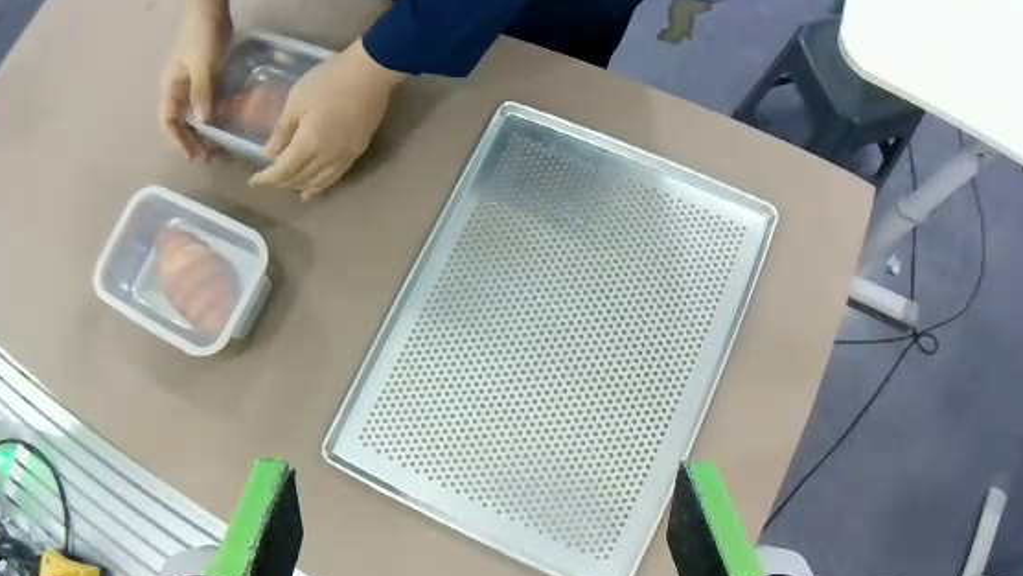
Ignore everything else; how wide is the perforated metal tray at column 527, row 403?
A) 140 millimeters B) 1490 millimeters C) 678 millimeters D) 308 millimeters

D

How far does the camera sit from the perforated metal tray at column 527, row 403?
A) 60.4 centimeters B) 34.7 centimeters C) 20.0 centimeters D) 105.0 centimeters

A

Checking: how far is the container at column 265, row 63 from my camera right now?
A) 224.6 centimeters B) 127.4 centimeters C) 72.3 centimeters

C

